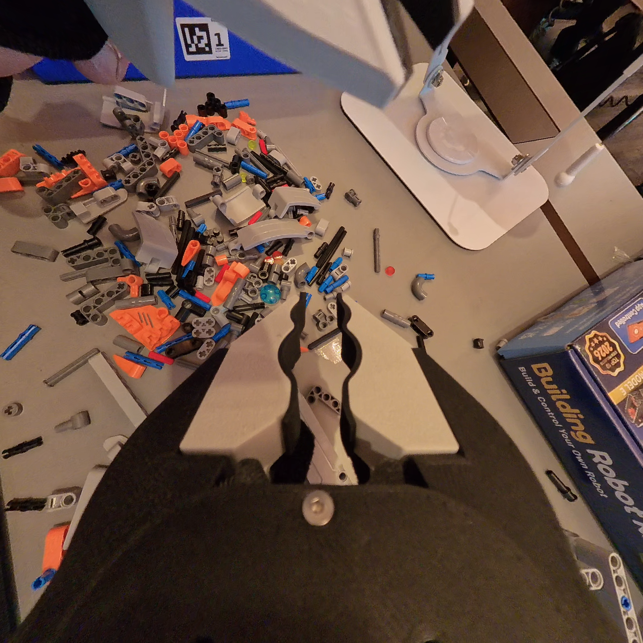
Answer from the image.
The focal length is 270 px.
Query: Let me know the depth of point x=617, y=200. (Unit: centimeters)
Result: 34.0 cm
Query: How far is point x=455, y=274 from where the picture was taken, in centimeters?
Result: 25.6 cm
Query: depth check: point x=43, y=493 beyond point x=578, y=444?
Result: no
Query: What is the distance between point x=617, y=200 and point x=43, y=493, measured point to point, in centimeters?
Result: 61.5 cm
